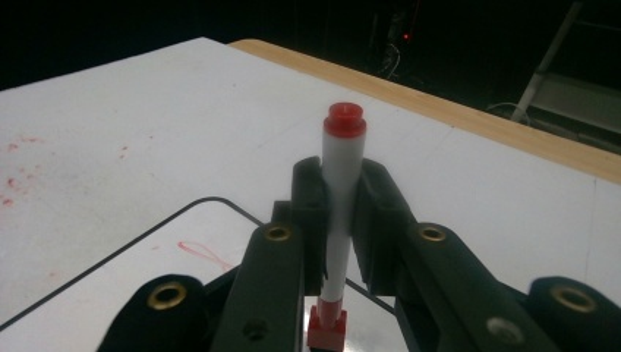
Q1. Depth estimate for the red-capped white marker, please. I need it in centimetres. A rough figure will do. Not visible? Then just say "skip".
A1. It's roughly 9 cm from the lens.

